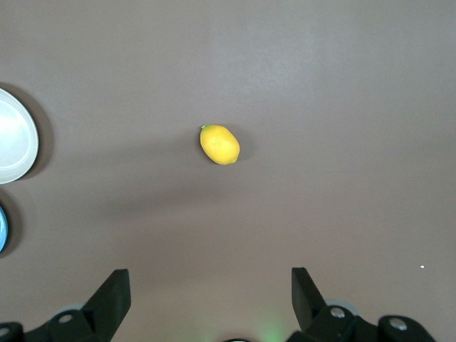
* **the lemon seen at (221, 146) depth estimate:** 52.7 cm
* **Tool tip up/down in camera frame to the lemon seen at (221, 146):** Up
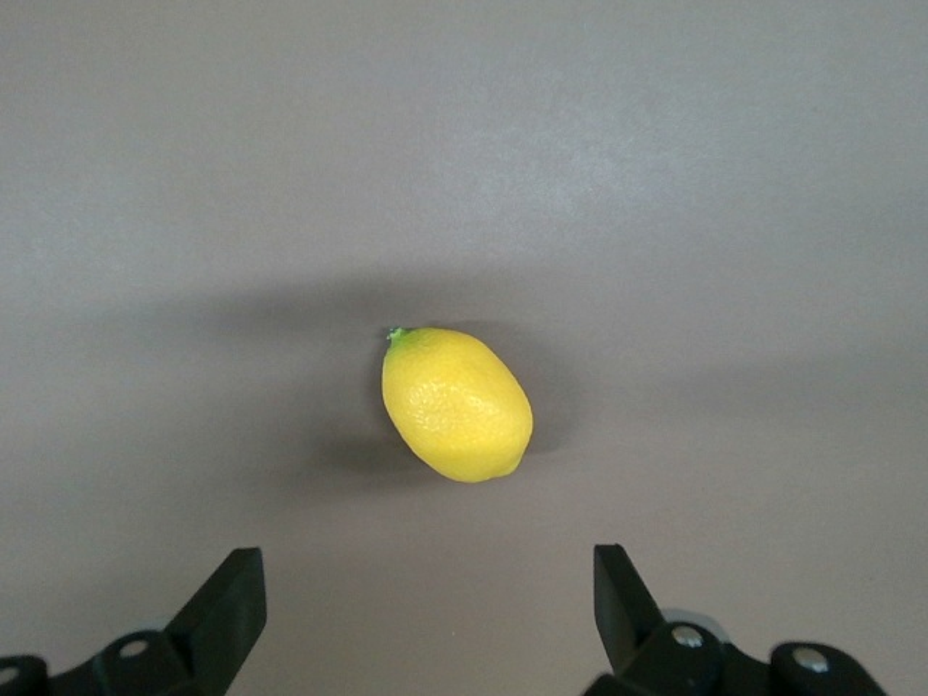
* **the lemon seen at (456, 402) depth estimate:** 27.5 cm
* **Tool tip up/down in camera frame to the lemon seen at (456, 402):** Up
